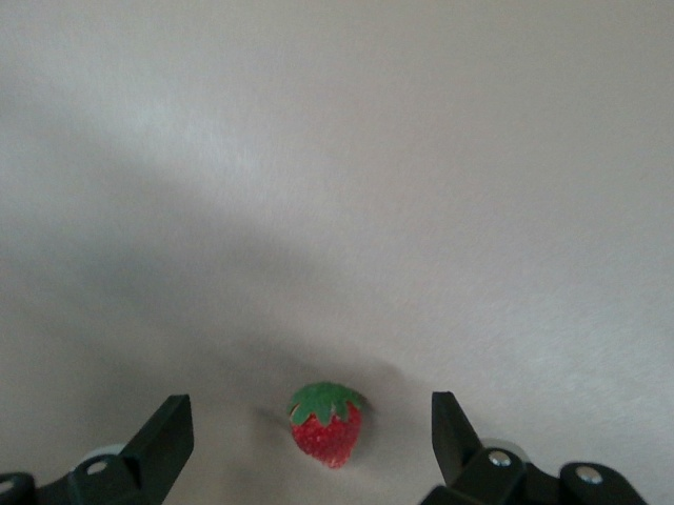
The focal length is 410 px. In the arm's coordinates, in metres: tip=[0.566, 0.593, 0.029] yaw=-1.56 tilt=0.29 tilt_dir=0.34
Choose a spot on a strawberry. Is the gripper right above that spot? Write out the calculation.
Strawberry: at (323, 410)
Spot straight below the gripper: (316, 396)
Error right in the image ~ 0.003 m
Error up in the image ~ -0.005 m
Image right, in the arm's axes = (cos(yaw), sin(yaw)) = (cos(-1.56), sin(-1.56)) = (0.011, -1.000)
Image up, in the arm's axes = (-sin(yaw), cos(yaw)) = (1.000, 0.011)
Move = error right * image right + error up * image up = 0.003 * (0.011, -1.000) + (-0.005) * (1.000, 0.011) = (-0.005, -0.003) m
Target = tip + move = (0.566, 0.593) + (-0.005, -0.003) = (0.561, 0.590) m
Distance to move = sqrt((-0.005)**2 + (-0.003)**2) = 0.006 m
Lined up (within 0.02 m)? 0.006 < 0.02, so yes
